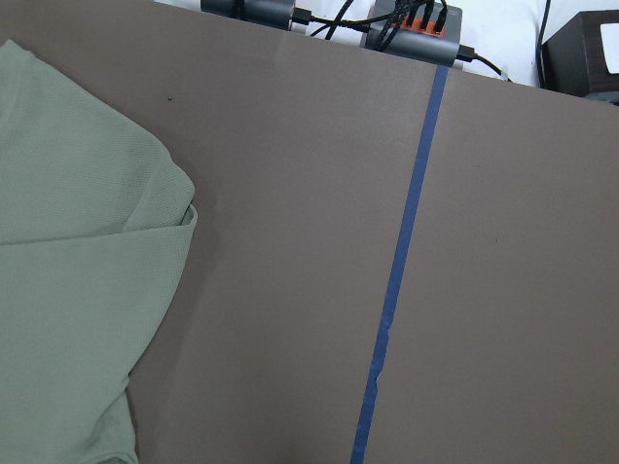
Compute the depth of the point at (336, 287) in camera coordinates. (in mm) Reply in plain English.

I'd estimate 366 millimeters.

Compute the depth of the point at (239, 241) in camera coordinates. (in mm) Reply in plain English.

I'd estimate 367 millimeters.

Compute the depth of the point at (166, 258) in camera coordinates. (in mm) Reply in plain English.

I'd estimate 361 millimeters.

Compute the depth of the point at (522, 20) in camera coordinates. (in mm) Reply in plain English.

I'd estimate 495 millimeters.

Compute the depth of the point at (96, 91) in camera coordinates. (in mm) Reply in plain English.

I'd estimate 373 millimeters.

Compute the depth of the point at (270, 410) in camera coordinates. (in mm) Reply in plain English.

I'd estimate 357 millimeters.

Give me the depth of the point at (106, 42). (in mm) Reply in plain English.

It's 376 millimeters away.

